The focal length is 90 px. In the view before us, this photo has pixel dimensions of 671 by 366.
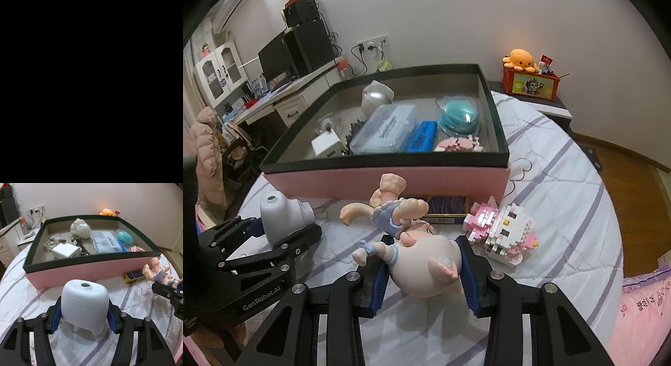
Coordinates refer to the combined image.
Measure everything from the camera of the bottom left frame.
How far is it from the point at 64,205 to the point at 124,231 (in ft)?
3.583

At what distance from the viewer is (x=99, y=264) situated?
0.128 m

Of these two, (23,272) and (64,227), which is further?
(64,227)

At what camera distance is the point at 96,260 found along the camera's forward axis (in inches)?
4.80

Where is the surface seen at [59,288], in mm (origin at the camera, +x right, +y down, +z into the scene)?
(-56, 25, 144)

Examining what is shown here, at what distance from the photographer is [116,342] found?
94 millimetres

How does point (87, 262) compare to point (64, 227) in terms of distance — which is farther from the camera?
point (64, 227)

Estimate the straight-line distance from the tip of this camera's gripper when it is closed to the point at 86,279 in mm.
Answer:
35

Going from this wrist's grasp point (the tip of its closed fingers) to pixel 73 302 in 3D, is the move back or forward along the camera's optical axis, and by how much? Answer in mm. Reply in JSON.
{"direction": "back", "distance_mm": 56}

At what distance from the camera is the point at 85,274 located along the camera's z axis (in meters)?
0.137

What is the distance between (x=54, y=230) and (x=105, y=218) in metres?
0.196

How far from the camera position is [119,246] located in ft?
0.575

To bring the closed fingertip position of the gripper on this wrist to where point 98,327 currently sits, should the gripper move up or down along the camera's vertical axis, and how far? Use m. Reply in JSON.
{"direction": "down", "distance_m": 0.018}

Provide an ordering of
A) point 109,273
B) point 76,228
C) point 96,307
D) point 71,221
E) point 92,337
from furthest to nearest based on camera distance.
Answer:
point 71,221
point 76,228
point 109,273
point 92,337
point 96,307

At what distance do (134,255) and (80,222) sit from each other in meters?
0.175

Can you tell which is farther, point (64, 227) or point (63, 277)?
point (64, 227)

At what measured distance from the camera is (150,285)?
15.9 cm

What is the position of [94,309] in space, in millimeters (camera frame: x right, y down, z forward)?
(3, 30, 71)

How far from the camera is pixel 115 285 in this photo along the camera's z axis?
0.156 m

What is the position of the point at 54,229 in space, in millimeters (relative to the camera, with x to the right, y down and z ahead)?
(-127, -162, 258)

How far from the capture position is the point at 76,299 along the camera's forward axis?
7.2cm

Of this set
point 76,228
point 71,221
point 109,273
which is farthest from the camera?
point 71,221

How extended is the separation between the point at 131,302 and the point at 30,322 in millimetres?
150

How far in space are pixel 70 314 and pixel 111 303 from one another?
4.8cm

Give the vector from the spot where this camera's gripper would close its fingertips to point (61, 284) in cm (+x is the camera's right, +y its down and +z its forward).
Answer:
(-3.9, -1.9, 1.4)

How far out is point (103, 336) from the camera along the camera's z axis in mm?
99

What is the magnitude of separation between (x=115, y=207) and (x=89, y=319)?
1438mm
